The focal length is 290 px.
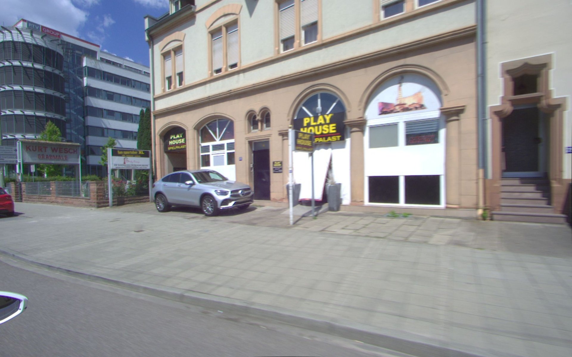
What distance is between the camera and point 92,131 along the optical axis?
169ft

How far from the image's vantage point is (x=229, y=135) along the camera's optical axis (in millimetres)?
13846

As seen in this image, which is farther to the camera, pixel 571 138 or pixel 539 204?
pixel 539 204

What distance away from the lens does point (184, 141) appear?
1569 cm

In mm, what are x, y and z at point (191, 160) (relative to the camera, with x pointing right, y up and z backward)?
(-4869, 1172, -14974)

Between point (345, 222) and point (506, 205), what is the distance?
405 cm

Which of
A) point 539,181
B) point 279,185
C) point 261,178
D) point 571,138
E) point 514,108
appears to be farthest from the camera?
point 261,178

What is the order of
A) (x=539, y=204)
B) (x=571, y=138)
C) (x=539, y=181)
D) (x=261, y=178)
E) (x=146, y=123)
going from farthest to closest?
(x=146, y=123), (x=261, y=178), (x=539, y=181), (x=539, y=204), (x=571, y=138)

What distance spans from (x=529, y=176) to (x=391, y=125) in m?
4.16

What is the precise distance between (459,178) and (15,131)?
5182 cm

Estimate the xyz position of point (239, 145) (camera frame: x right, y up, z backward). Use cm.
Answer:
(-210, 164, -1297)

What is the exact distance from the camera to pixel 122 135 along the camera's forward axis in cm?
5250

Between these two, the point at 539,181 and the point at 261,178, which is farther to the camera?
the point at 261,178

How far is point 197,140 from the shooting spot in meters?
14.8

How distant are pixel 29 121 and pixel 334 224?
4876cm

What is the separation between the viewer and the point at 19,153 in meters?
26.5

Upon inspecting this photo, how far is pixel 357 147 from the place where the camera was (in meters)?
9.73

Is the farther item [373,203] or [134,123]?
[134,123]

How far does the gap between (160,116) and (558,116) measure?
16.8m

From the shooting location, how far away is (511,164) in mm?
8800

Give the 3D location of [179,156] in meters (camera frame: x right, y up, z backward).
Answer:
(-6.43, 1.57, -17.56)

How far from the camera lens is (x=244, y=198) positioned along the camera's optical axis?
10534 mm

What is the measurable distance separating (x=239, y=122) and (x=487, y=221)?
31.9 feet
